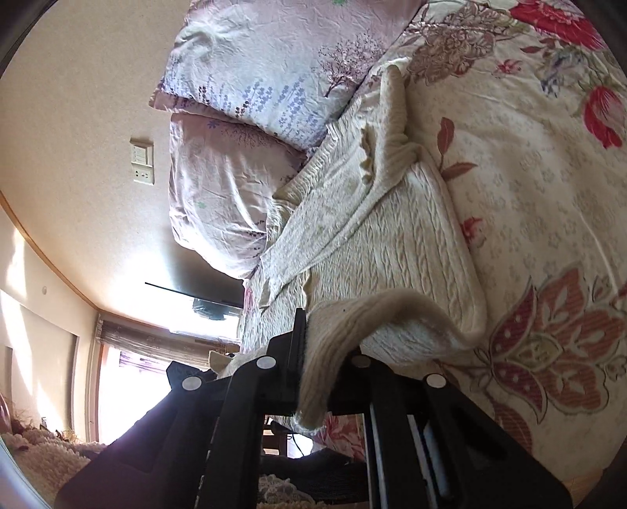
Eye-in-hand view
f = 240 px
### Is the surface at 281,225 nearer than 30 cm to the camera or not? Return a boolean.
false

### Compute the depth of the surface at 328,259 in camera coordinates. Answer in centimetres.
30.0 cm

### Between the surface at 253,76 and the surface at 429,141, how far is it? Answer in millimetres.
301 mm

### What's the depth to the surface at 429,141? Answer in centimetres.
16.8 cm

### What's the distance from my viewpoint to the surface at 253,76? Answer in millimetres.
301 mm

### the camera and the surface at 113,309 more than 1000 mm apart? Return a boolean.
true

